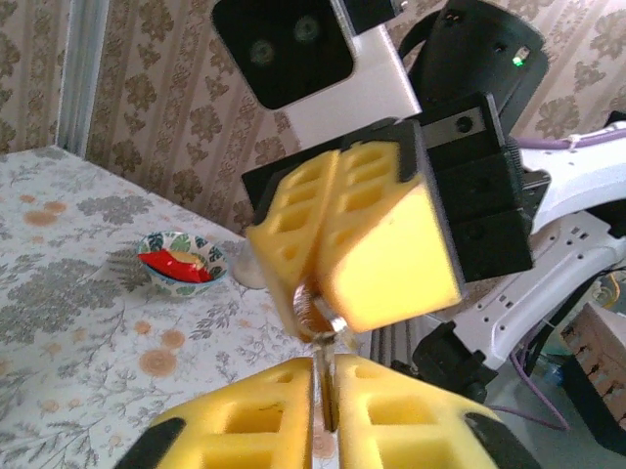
[request] I want to know how far the spot at x=39, y=332 is from the camera. Answer in cm.
[reply] approximately 40.2cm
[request] The spot at x=56, y=159 closer than the spot at x=256, y=219?
[reply] no
[request] Estimate, in the real 3D scene, the distance from the spot at x=285, y=334 to the spot at x=39, y=332. Answer in cm.
[reply] approximately 29.7cm
[request] Depth-wise, which is further back, the spot at x=482, y=256 or the spot at x=285, y=334?
[reply] the spot at x=285, y=334
[request] Estimate depth: the spot at x=87, y=117. Answer in cm.
[reply] approximately 77.1cm
[request] Has the spot at x=538, y=203 got more than 60cm of space between it and the camera?
[reply] no
[request] How far from the spot at x=538, y=203 is the spot at x=256, y=219 (cm)?
[reply] approximately 22.2cm
